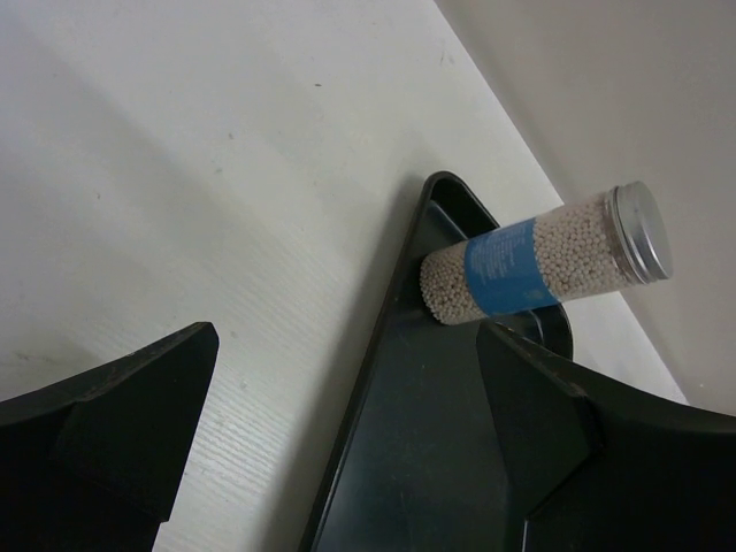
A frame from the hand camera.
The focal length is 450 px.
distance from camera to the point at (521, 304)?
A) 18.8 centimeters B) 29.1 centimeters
B)
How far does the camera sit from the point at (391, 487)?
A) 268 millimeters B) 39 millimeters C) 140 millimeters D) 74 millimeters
A)
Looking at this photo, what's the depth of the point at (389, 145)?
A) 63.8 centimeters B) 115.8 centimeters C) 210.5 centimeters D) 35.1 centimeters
D)
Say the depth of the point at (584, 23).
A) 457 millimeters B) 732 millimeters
A)
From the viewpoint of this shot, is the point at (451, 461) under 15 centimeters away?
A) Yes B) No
B)
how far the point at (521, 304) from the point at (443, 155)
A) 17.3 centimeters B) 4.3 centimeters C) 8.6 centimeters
A)
